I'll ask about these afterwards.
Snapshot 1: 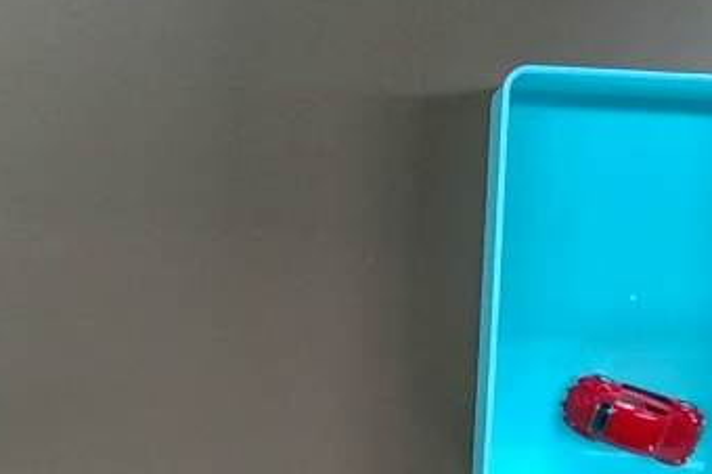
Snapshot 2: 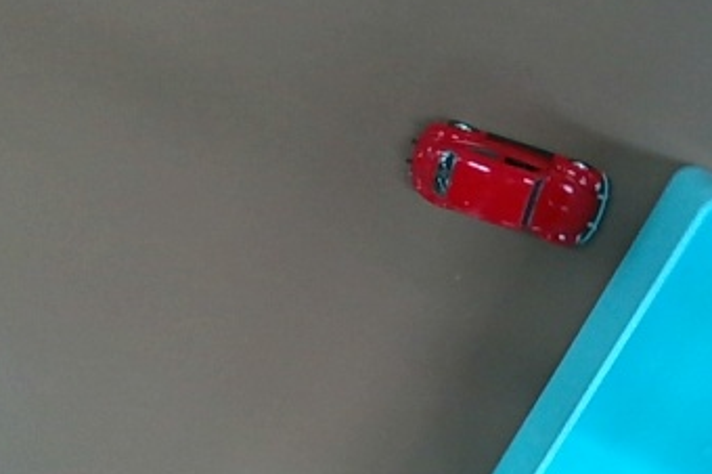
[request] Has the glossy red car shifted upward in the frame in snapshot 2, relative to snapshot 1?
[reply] yes
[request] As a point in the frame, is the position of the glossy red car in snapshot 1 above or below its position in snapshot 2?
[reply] below
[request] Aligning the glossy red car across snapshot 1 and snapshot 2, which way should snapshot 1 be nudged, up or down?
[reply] up
